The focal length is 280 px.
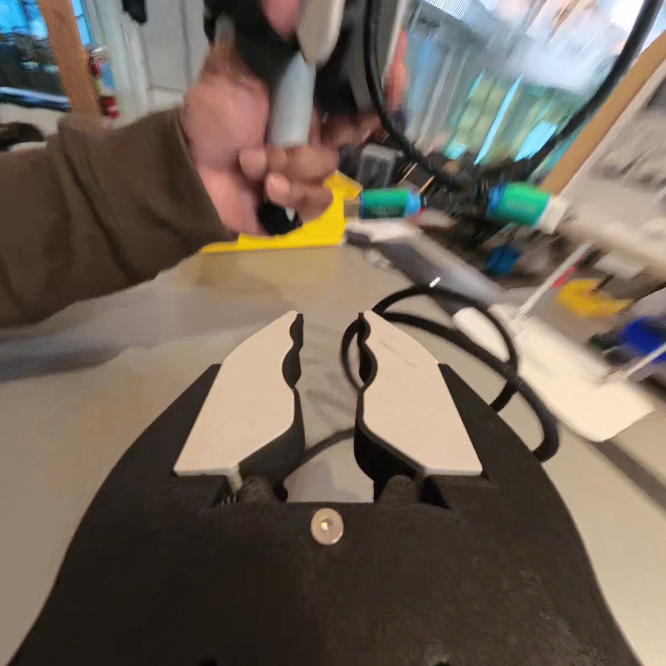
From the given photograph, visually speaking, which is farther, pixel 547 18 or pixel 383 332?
pixel 547 18

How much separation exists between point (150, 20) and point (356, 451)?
21.500 feet

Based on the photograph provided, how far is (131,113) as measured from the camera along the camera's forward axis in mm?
4081

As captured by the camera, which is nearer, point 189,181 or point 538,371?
point 189,181

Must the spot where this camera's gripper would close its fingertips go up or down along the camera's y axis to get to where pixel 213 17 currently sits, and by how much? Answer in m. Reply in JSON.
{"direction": "up", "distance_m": 0.176}

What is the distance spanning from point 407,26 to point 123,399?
7.07 meters

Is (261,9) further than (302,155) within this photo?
No

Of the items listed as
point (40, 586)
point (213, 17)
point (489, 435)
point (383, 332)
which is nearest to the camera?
point (489, 435)

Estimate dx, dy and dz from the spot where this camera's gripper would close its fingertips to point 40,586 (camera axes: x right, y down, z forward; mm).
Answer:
(-147, 136, -3)

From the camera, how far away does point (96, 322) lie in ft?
0.92

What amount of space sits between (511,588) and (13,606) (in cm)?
22.3

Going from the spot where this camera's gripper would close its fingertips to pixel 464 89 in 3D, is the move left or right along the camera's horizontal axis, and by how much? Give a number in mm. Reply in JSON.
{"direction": "right", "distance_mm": 2324}

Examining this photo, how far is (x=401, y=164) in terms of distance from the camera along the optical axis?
238.2cm

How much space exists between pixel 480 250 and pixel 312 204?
15.650 ft

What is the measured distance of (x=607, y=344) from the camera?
51.41 inches

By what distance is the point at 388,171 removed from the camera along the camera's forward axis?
6.795 feet

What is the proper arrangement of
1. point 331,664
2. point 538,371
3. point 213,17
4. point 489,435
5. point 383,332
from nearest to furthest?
point 331,664 → point 489,435 → point 383,332 → point 213,17 → point 538,371

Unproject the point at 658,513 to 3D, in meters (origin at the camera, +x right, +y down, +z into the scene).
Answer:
(0.290, 0.161, 0.249)

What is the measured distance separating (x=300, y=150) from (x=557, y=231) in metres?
0.41

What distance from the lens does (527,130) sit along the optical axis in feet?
15.96

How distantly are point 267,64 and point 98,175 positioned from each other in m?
0.12

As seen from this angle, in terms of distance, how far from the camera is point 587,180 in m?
0.37

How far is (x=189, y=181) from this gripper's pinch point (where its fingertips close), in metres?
0.13

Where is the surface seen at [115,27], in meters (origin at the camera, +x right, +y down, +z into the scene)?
(-2.909, -4.094, 3.741)

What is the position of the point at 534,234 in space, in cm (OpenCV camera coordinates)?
(311.1, -152.7, 432.5)

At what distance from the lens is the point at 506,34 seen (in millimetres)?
4477

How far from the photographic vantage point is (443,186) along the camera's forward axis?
6.37 inches
